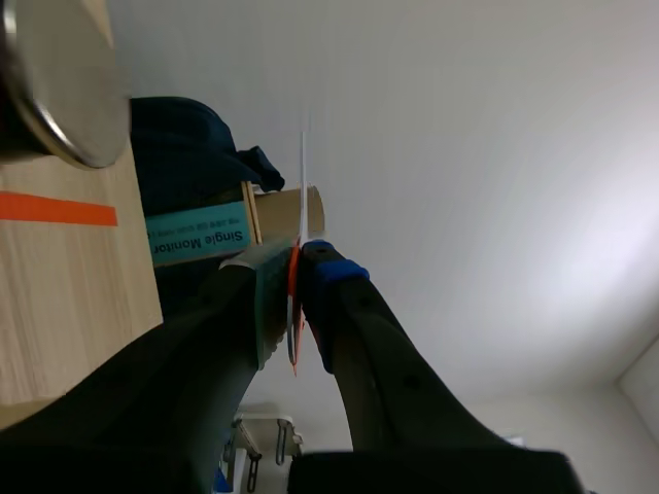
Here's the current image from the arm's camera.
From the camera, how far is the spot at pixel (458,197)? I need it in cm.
approximately 119.4 cm

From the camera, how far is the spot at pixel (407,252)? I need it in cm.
approximately 133.6 cm

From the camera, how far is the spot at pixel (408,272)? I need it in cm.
approximately 140.5 cm

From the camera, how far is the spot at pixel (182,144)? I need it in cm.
approximately 53.4 cm

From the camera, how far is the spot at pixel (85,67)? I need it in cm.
approximately 11.1 cm

